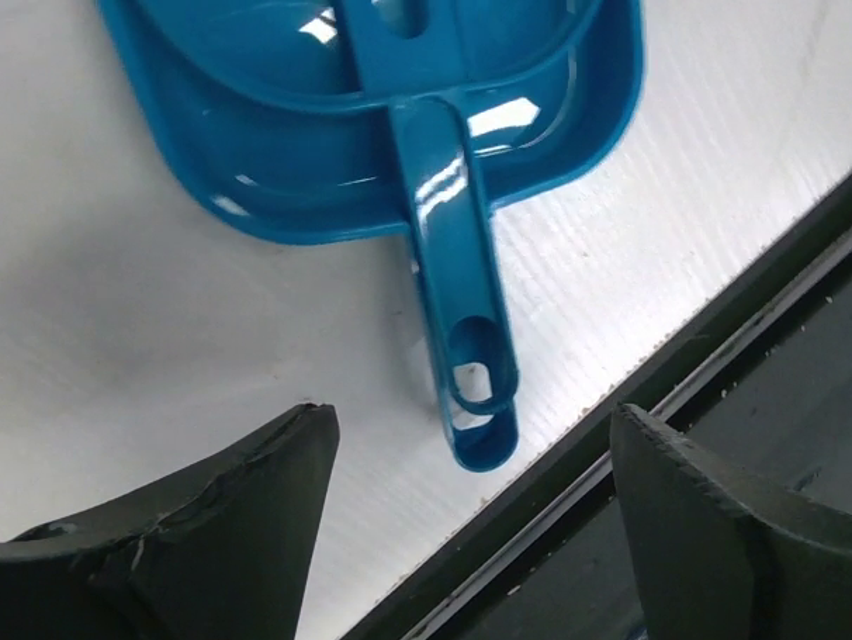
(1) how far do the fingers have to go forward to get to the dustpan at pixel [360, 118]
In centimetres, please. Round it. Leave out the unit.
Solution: 5
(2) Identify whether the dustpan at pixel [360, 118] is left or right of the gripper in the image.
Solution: left
